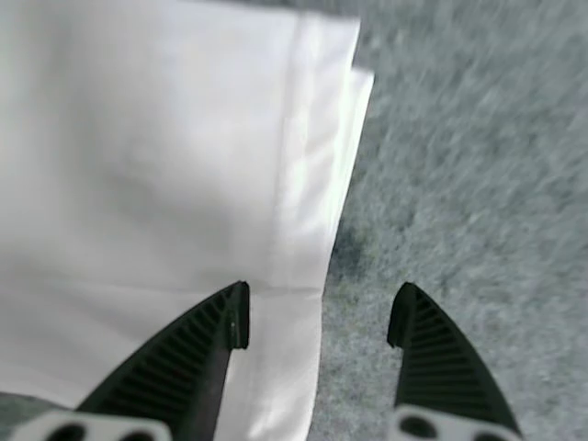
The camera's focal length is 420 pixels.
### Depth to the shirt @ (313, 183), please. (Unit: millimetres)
The shirt @ (313, 183) has a depth from the camera of 147mm.

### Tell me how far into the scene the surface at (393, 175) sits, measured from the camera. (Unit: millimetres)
As far as I can tell, the surface at (393, 175) is 146mm from the camera.

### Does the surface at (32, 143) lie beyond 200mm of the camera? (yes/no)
No.

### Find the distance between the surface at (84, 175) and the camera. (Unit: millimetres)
Measured from the camera, the surface at (84, 175) is 149mm away.

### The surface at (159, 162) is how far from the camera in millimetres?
The z-distance from the camera to the surface at (159, 162) is 148mm.

